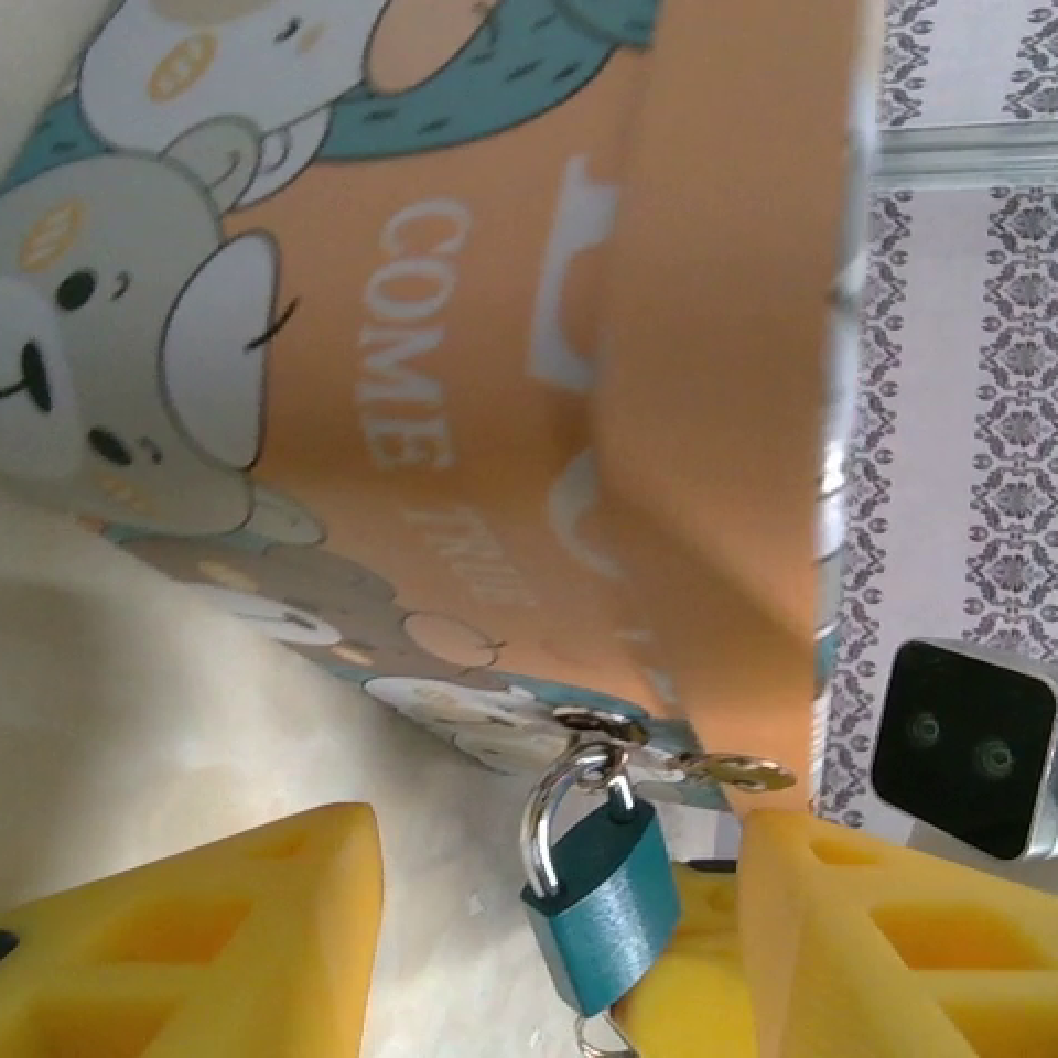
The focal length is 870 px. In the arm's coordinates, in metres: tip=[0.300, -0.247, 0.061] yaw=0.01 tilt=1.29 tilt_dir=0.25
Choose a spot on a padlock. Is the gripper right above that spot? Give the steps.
Padlock: pixel (600, 909)
Spot straight below the gripper: (193, 785)
Error right in the picture: about 0.028 m
Error up in the picture: about -0.027 m
Picture right, in the arm's axes = (cos(yaw), sin(yaw)) = (cos(0.01), sin(0.01)) = (1.000, 0.010)
Picture up, in the arm's axes = (-sin(yaw), cos(yaw)) = (-0.010, 1.000)
Move = error right * picture right + error up * picture up = 0.028 * (1.000, 0.010) + (-0.027) * (-0.010, 1.000) = (0.028, -0.027) m
Target = tip + move = (0.300, -0.247) + (0.028, -0.027) = (0.328, -0.274) m
Distance to move = sqrt(0.028^2 + (-0.027)^2) = 0.039 m
Lined up (within 0.02 m)? 0.039 >= 0.02, so no
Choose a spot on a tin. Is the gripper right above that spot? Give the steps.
Tin: pixel (523, 331)
Spot straight below the gripper: (193, 785)
Error right in the picture: about -0.025 m (measured parallel to the ground, though from here the point appears right of the landing spot)
Error up in the picture: about 0.054 m
Picture right, in the arm's axes = (cos(yaw), sin(yaw)) = (cos(0.01), sin(0.01)) = (1.000, 0.010)
Picture up, in the arm's axes = (-sin(yaw), cos(yaw)) = (-0.010, 1.000)
Move = error right * picture right + error up * picture up = -0.025 * (1.000, 0.010) + 0.054 * (-0.010, 1.000) = (-0.026, 0.054) m
Target = tip + move = (0.300, -0.247) + (-0.026, 0.054) = (0.274, -0.193) m
Distance to move = sqrt((-0.026)^2 + 0.054^2) = 0.060 m
Lined up (within 0.02 m)? 0.060 >= 0.02, so no
